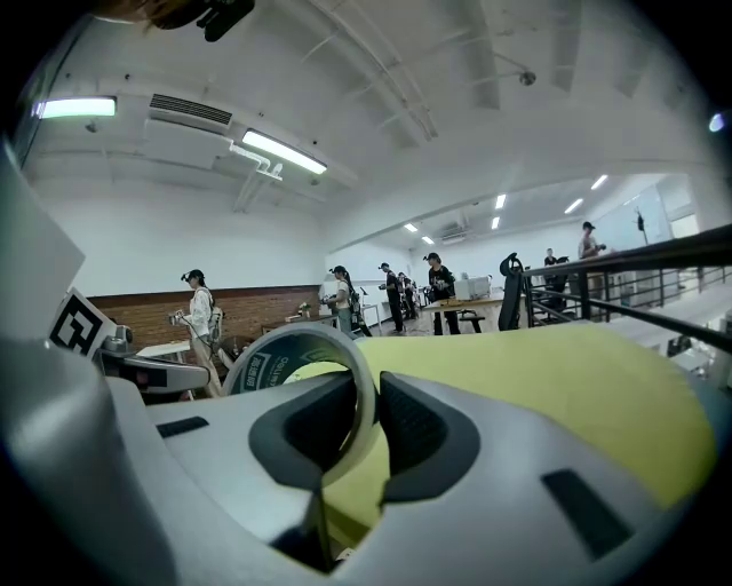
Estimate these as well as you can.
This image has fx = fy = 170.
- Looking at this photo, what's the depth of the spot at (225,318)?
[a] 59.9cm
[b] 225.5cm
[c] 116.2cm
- b
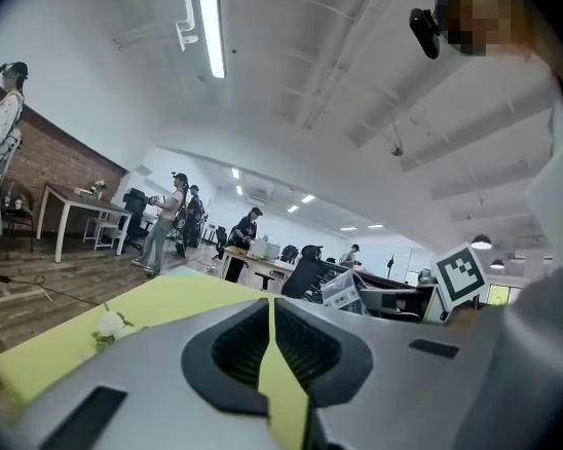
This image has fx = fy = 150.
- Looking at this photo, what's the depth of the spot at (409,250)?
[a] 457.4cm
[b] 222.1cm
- a
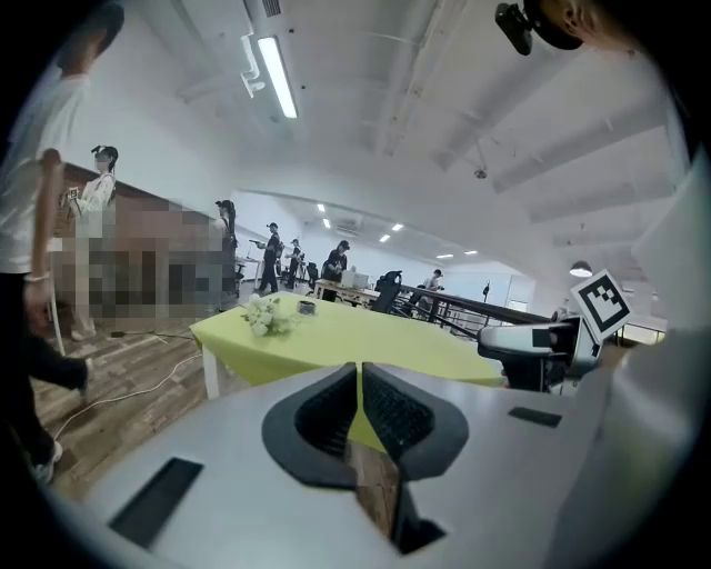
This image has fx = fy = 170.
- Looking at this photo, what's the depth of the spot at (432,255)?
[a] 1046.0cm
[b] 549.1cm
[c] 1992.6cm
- b
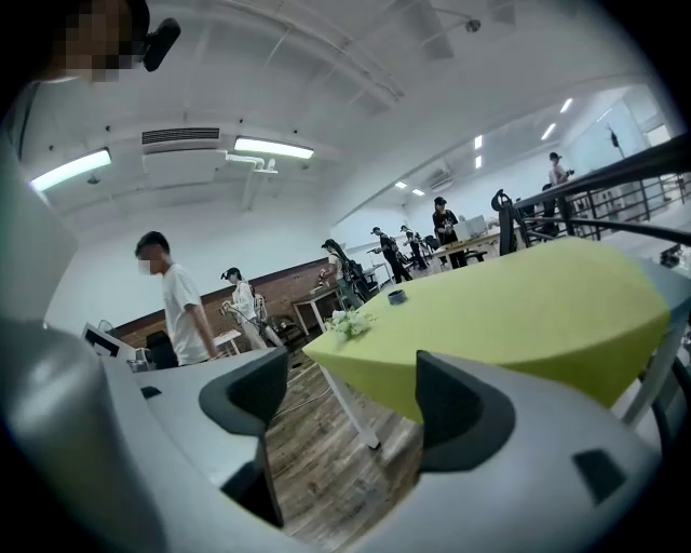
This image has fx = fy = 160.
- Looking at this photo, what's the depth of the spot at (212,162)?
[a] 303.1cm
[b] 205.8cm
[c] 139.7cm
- c
